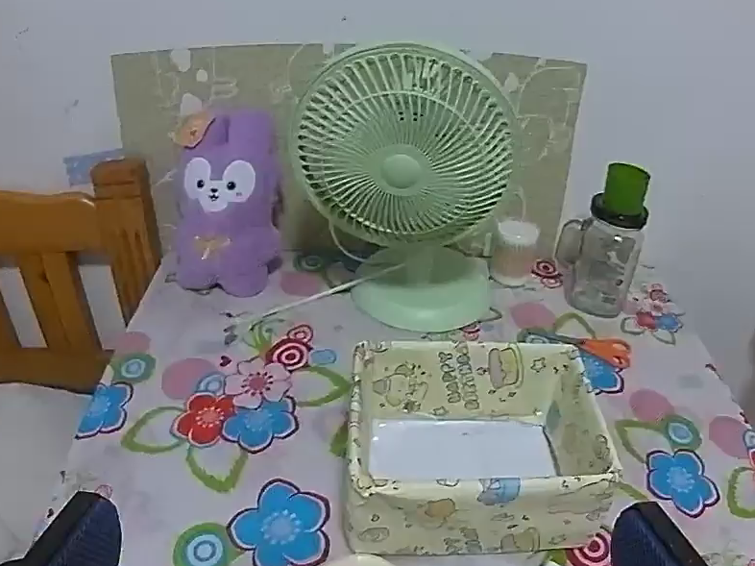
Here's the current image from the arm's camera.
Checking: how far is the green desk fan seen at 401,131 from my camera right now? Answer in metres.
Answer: 0.490
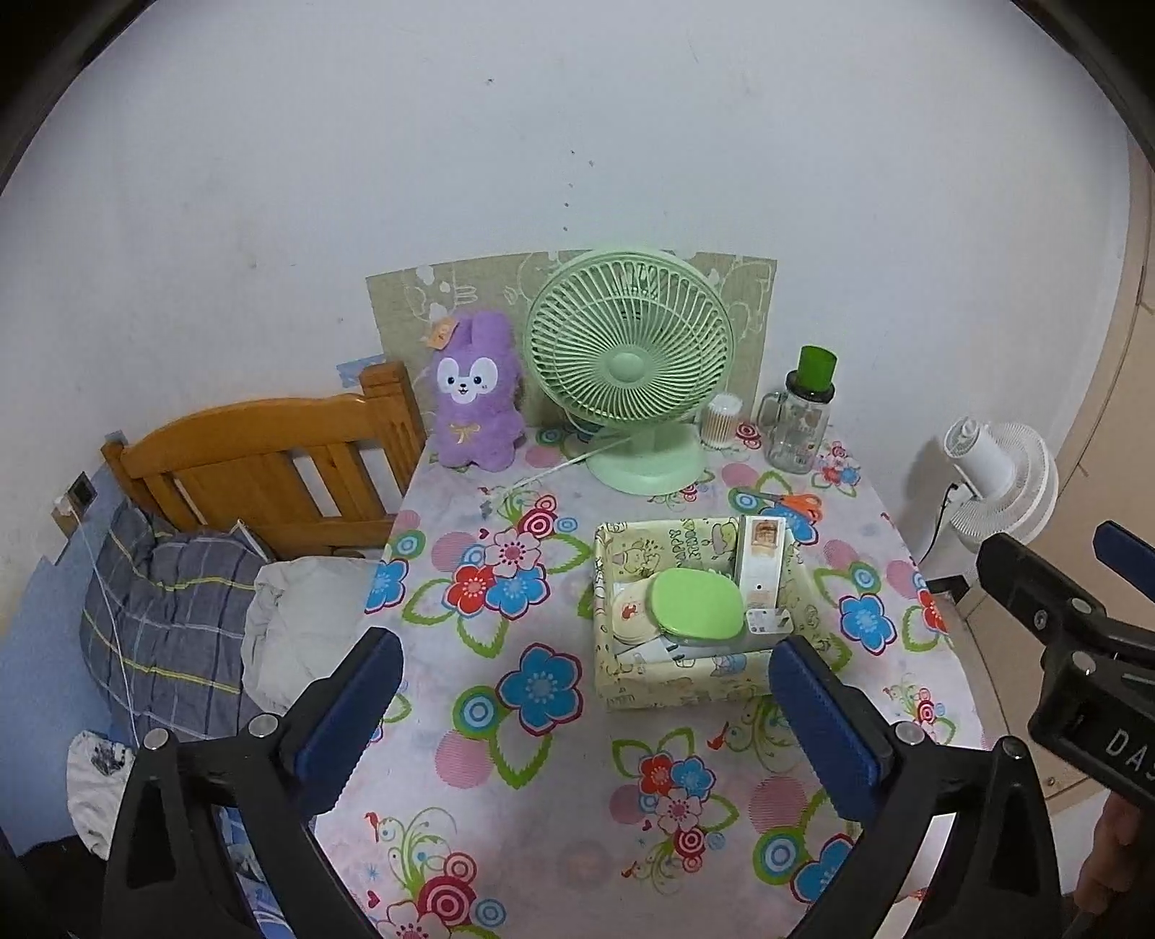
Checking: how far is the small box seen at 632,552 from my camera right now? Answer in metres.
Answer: 0.443
